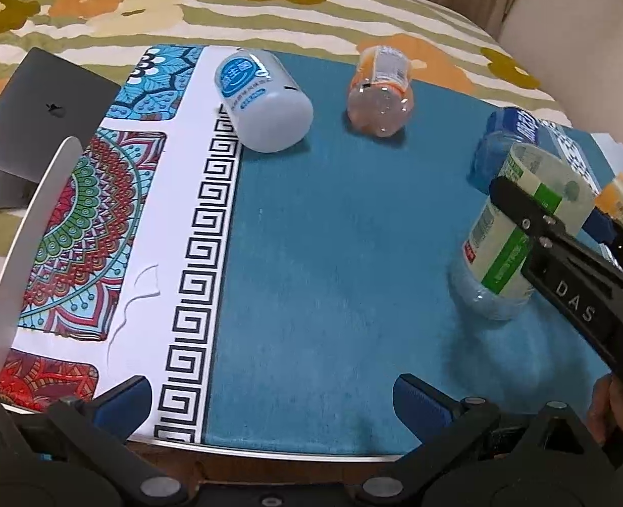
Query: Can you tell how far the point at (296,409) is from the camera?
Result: 19.6 centimeters
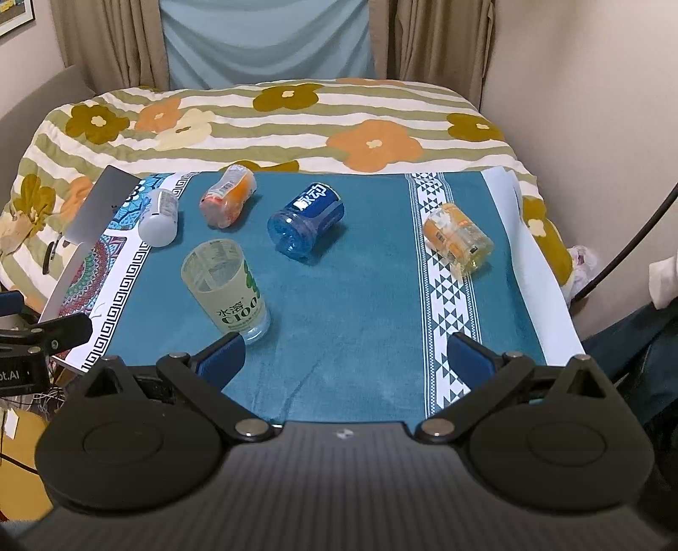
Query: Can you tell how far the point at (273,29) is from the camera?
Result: 123.9 centimeters
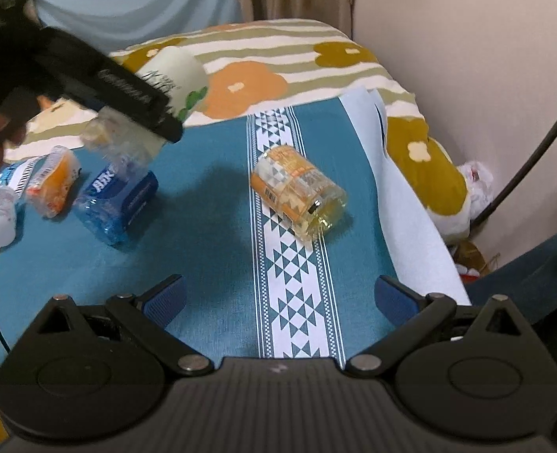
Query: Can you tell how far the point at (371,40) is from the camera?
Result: 101.7 centimeters
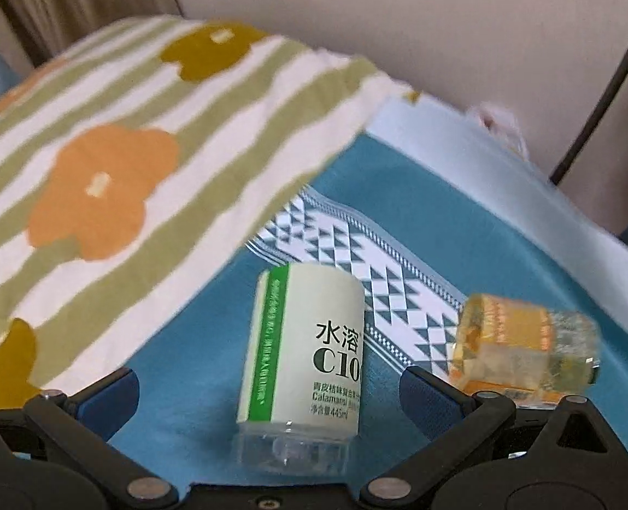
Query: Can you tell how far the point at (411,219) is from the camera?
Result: 29.3 centimeters
